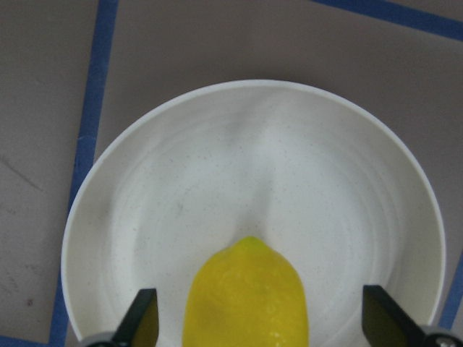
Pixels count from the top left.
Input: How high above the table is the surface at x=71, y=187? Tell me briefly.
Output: Measured up from the table, the surface at x=71, y=187 is at 0 mm.
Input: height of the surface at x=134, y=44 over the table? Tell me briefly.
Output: The surface at x=134, y=44 is 0 mm above the table.
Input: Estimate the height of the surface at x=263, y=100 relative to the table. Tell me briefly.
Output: Measured up from the table, the surface at x=263, y=100 is at 19 mm.
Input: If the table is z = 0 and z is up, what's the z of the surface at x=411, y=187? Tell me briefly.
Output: Measured up from the table, the surface at x=411, y=187 is at 19 mm.
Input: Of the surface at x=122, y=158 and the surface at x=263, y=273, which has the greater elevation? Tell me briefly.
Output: The one that's higher is the surface at x=263, y=273.
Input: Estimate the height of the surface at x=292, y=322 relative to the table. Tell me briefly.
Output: The surface at x=292, y=322 is 62 mm above the table.
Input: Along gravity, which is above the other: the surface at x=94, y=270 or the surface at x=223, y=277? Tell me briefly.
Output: Of the surface at x=94, y=270 and the surface at x=223, y=277, the surface at x=223, y=277 is higher.
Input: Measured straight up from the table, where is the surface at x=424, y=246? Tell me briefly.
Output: Measured up from the table, the surface at x=424, y=246 is at 20 mm.
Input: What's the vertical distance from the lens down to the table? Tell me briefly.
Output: The camera is 190 mm above the table.
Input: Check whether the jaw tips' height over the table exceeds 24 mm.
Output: Yes.
